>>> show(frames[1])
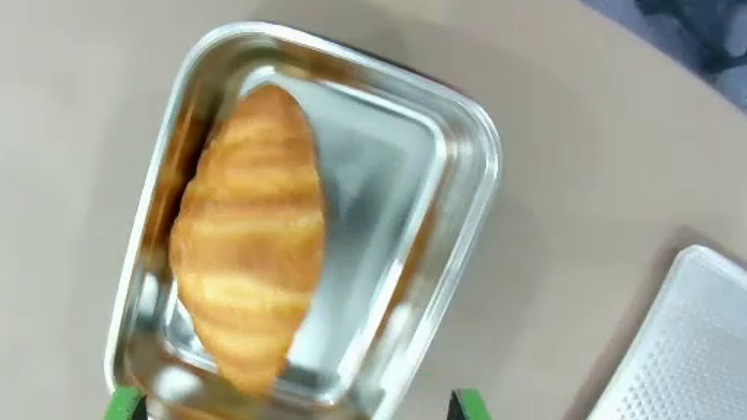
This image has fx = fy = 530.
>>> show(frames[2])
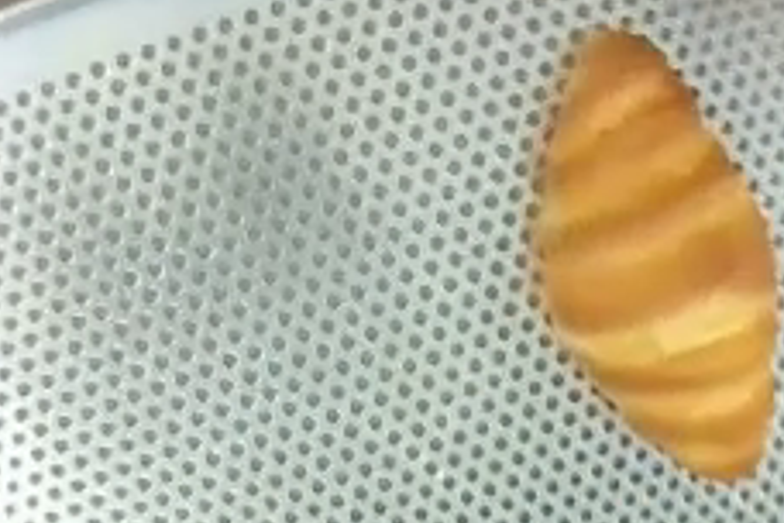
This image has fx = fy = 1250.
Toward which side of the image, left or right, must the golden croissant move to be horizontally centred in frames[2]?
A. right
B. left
B

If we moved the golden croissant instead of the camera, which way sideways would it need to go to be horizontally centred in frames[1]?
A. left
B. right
B

